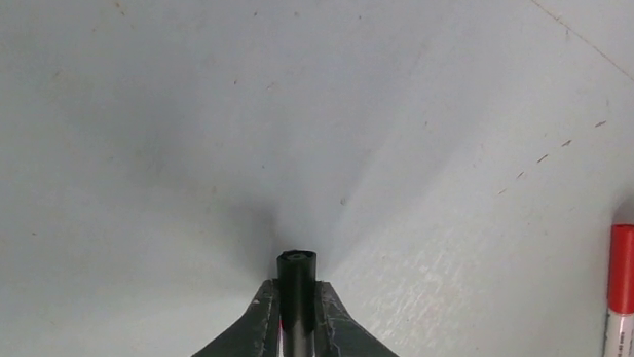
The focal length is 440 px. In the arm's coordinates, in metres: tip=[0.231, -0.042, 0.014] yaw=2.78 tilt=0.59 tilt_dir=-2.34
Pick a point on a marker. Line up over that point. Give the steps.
Marker: at (630, 235)
Spot straight below the gripper: (296, 286)
Error right in the image ≈ 0.138 m
Error up in the image ≈ 0.009 m
Image right, in the arm's axes = (cos(yaw), sin(yaw)) = (cos(2.78), sin(2.78)) = (-0.935, 0.354)
Image up, in the arm's axes = (-sin(yaw), cos(yaw)) = (-0.354, -0.935)
Move = error right × image right + error up × image up = 0.138 × (-0.935, 0.354) + 0.009 × (-0.354, -0.935) = (-0.132, 0.040) m
New position = tip + move = (0.231, -0.042) + (-0.132, 0.040) = (0.099, -0.002) m
Distance to move = √((-0.132)² + 0.040²) = 0.138 m
Lined up before moving (within 0.02 m)? 0.138 ≥ 0.02, so no
